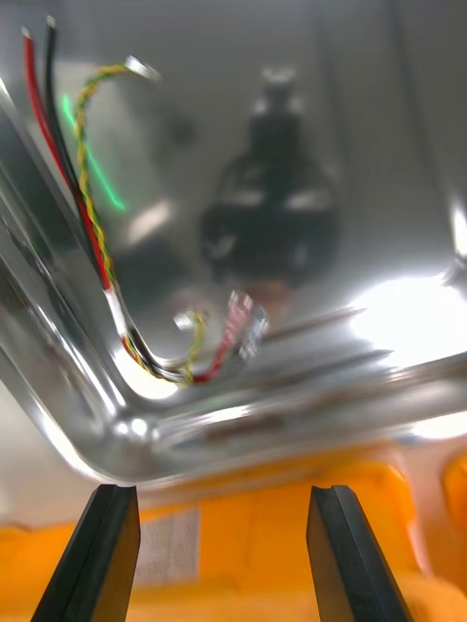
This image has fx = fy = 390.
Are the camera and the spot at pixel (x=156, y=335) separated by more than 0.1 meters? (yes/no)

Yes.

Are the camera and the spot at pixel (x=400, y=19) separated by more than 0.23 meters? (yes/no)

No.

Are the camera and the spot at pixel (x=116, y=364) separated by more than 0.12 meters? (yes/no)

Yes.

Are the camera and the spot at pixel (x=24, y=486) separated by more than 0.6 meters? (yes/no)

No.

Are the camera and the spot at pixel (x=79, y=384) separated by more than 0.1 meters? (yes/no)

Yes.

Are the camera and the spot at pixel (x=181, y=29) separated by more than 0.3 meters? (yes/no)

No.

